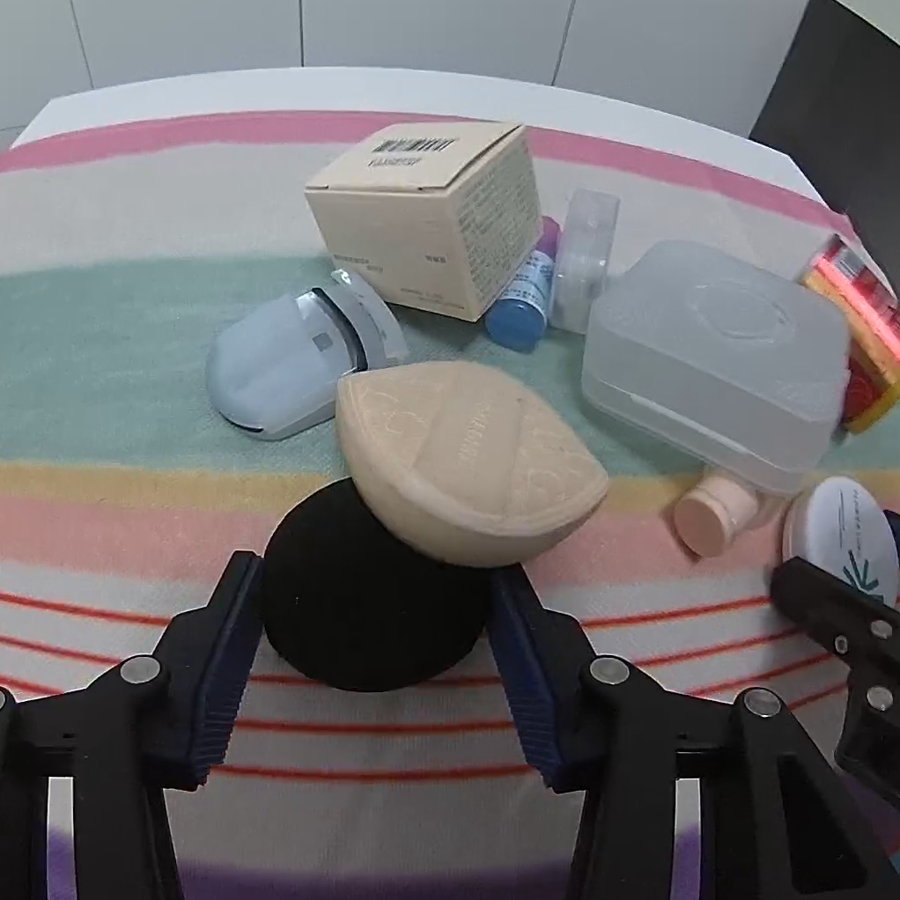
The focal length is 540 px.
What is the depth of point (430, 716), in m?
0.12
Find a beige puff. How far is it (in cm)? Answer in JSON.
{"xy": [463, 468], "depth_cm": 10.5}
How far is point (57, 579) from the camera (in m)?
0.13
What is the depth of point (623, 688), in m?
0.07
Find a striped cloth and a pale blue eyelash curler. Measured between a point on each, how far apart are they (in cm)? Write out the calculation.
Striped cloth: pixel (40, 380), depth ≈ 15.8 cm
Pale blue eyelash curler: pixel (287, 363), depth ≈ 14.7 cm
Offset across the image ≈ 8.8 cm
Depth offset = 15.8 - 14.7 = 1.1 cm
Straight-line distance = √(offset across the image² + depth offset²) = √(8.8² + 1.1²) = 8.9 cm
